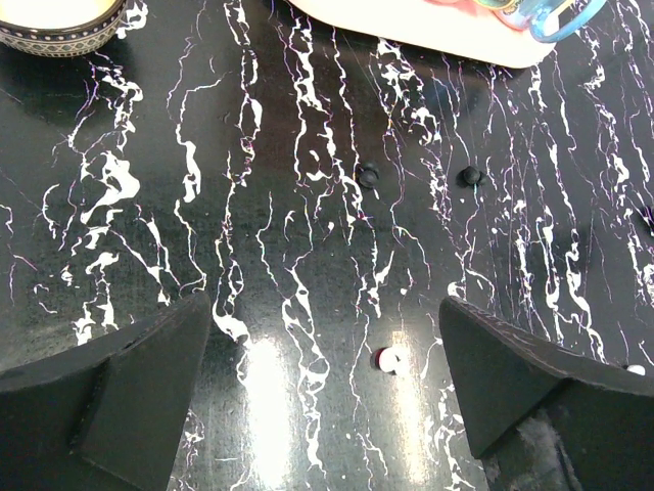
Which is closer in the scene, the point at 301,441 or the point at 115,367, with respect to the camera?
the point at 115,367

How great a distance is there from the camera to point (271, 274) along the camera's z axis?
12.90 inches

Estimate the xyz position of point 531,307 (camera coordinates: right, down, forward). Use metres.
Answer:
(0.217, 0.062, 0.421)

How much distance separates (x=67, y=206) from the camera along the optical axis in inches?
11.20

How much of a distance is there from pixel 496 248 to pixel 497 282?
0.038 meters

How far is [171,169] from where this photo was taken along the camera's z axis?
0.317 metres

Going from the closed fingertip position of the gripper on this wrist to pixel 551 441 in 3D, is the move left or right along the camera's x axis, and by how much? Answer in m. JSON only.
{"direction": "right", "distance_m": 0.044}

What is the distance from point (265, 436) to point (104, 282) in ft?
0.533

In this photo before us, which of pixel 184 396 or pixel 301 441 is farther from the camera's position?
pixel 301 441

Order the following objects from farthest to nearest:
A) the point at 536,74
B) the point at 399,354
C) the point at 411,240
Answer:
the point at 536,74 → the point at 411,240 → the point at 399,354

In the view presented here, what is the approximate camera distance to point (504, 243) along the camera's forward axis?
427 mm

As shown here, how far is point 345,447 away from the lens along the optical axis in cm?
31.8

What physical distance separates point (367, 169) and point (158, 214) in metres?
0.188

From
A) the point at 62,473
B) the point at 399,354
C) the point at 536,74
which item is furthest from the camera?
the point at 536,74

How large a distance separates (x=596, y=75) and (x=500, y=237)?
1.112 ft

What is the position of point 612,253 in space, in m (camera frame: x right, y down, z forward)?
(0.353, 0.005, 0.489)

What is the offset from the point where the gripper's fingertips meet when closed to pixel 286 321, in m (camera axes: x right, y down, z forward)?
(-0.032, 0.039, 0.174)

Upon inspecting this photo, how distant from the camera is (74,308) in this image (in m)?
0.272

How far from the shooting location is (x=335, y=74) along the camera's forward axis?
398 mm

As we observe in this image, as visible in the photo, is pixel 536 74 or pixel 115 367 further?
pixel 536 74

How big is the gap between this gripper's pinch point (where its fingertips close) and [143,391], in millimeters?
70

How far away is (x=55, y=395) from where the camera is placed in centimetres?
6.5

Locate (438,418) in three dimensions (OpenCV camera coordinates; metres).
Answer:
(0.098, 0.151, 0.353)

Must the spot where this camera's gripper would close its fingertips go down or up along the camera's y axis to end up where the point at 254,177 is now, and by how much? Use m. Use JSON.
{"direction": "up", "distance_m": 0.081}

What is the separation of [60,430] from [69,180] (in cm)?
27.7

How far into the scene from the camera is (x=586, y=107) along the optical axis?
538 mm

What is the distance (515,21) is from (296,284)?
0.400 meters
